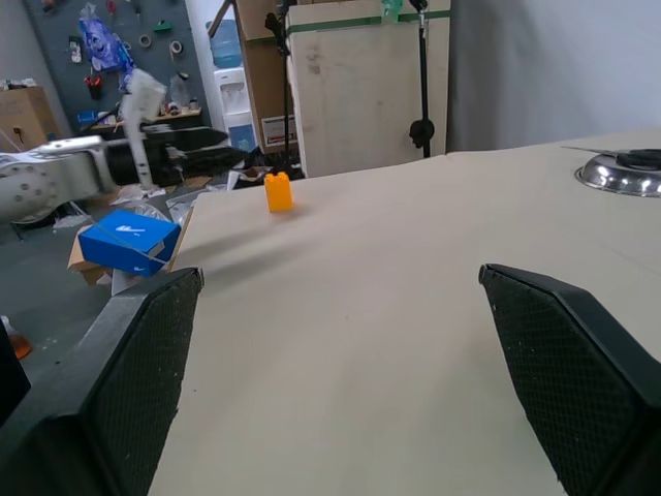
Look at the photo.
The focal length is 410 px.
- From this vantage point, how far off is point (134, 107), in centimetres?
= 38.0
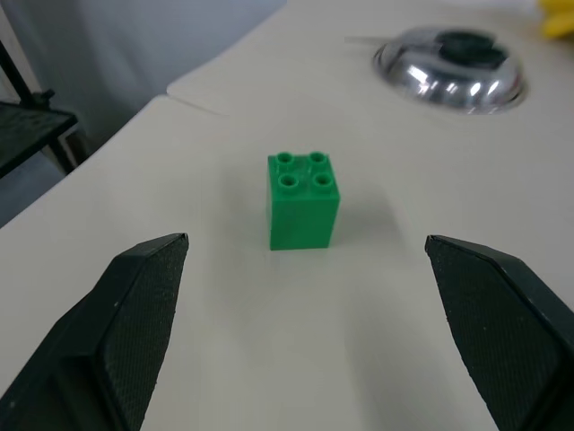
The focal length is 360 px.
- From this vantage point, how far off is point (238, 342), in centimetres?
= 14.2
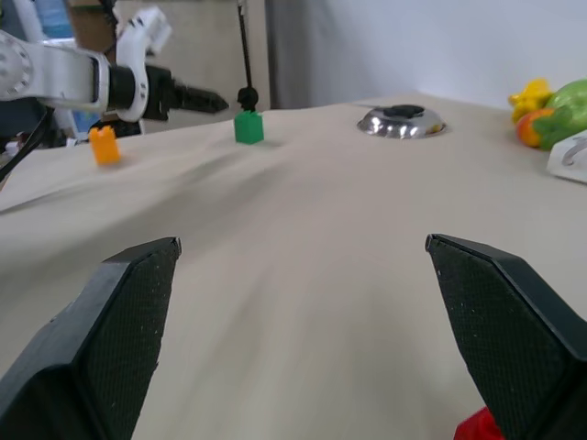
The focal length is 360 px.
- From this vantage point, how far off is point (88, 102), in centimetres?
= 34.1
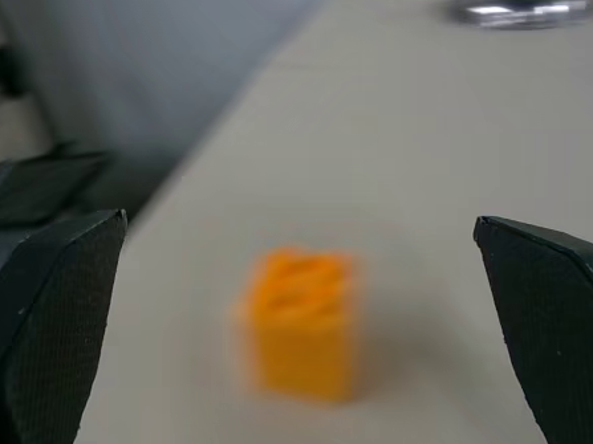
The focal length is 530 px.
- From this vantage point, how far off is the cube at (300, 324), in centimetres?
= 15.9
